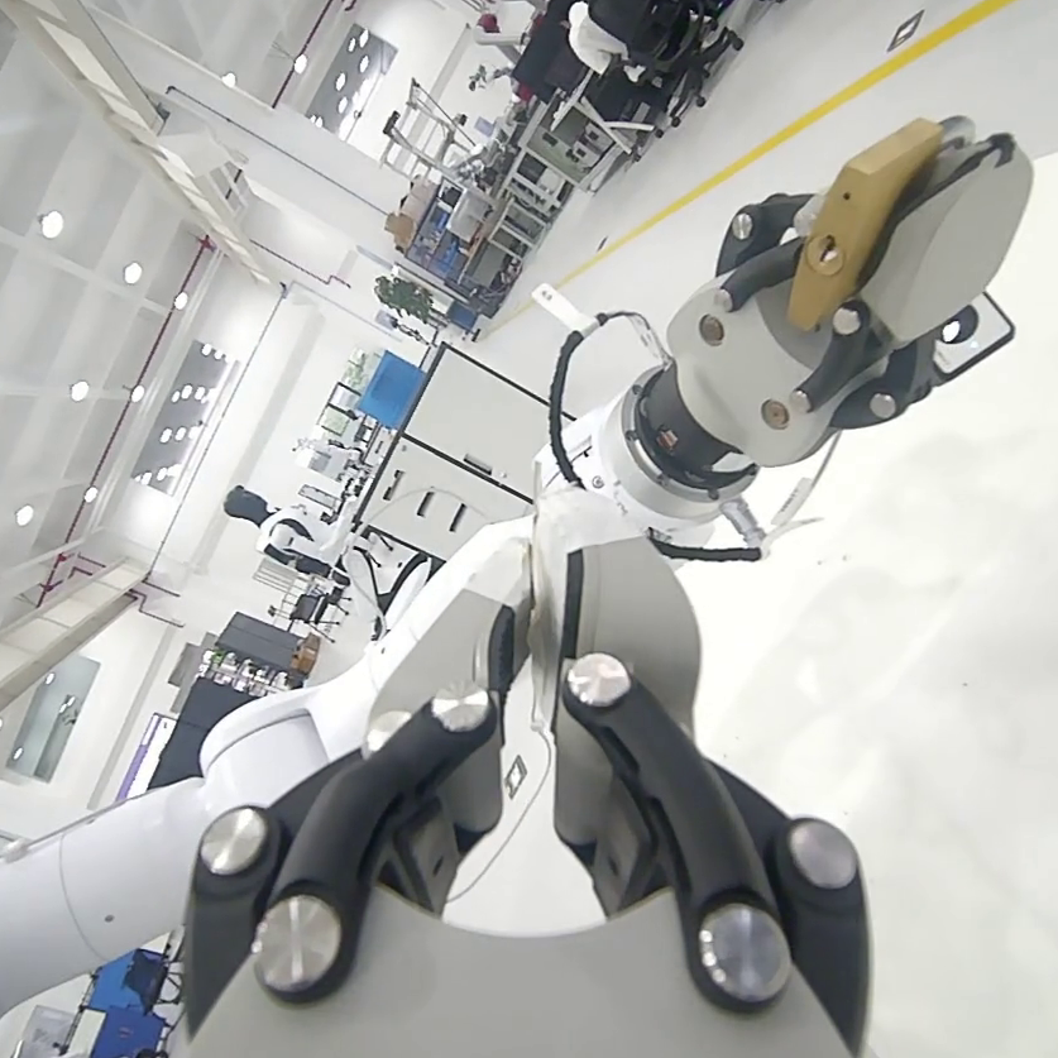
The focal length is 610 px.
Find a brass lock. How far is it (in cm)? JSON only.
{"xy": [848, 221], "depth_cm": 14.9}
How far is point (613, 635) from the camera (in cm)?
9.9
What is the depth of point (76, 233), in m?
4.295
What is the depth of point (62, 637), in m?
5.515
